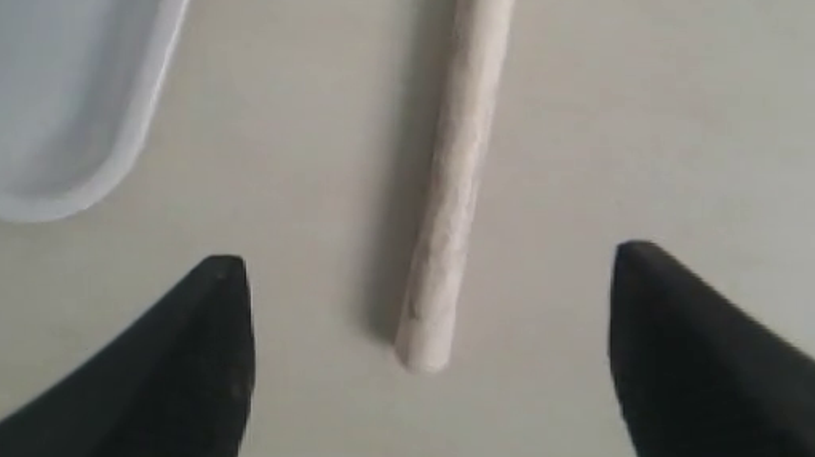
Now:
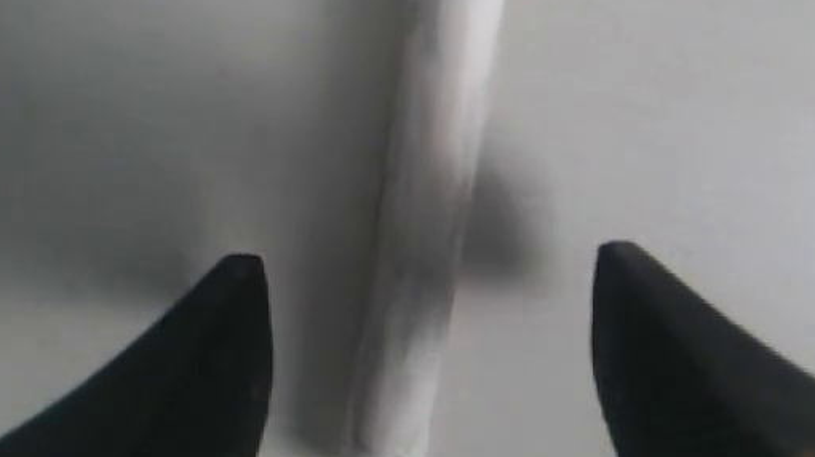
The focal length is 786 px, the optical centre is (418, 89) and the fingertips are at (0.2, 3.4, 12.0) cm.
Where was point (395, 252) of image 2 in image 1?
[437, 192]
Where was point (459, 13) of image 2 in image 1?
[481, 45]
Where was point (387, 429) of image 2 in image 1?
[429, 303]
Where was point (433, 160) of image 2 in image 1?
[462, 136]
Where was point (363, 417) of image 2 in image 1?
[415, 295]
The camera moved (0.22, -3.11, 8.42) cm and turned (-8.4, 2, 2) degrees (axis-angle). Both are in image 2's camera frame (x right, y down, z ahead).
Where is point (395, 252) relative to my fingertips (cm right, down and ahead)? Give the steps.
Match in image 1: (437, 192)
Lens distortion: small
With the camera's turn undone = (437, 192) rotated by (8.4, -2, -2) degrees = (411, 76)
Disparity in y = 76 - 252 = -176 px
Pixels from centre = 76 - 89 = -13 px
Depth = (focal length * move down - pixels from centre * move ahead) / disparity = (786 * (-3.11) - (-13) * 8.42) / (-176) = (-2444.46 - (-109.46)) / (-176) = -2335 / (-176) = 13.3 cm
Right of the camera = (x - centre x) * depth / focal length = (395 - 418) * 13.3 / 786 = -0.4 cm
Down from the camera = (y - centre y) * depth / focal length = (252 - 89) * 13.3 / 786 = 2.8 cm
From the fingertips = (right, down, depth) - fingertips = (-0.4, 2.8, 13.3) - (0.2, 3.4, 12.0) = (-0.6, -0.6, 1.3) cm
Is that point where the fingertips would close? maybe
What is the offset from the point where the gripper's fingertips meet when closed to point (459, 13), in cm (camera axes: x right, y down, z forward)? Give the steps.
Match in image 1: (481, 45)
Lens distortion: small
With the camera's turn undone = (481, 45) rotated by (8.4, -2, -2) degrees = (451, -74)
Disparity in y = -74 - 13 = -87 px
Pixels from centre = -74 - 89 = -163 px
Depth = (focal length * move down - pixels from centre * move ahead) / disparity = (786 * (-3.11) - (-163) * 8.42) / (-87) = (-2444.46 - (-1372.46)) / (-87) = -1072 / (-87) = 12.3 cm
Right of the camera = (x - centre x) * depth / focal length = (459 - 418) * 12.3 / 786 = 0.6 cm
Down from the camera = (y - centre y) * depth / focal length = (13 - 89) * 12.3 / 786 = -1.2 cm
From the fingertips = (right, down, depth) - fingertips = (0.6, -1.2, 12.3) - (0.2, 3.4, 12.0) = (0.4, -4.6, 0.3) cm
Is that point where the fingertips would close? no
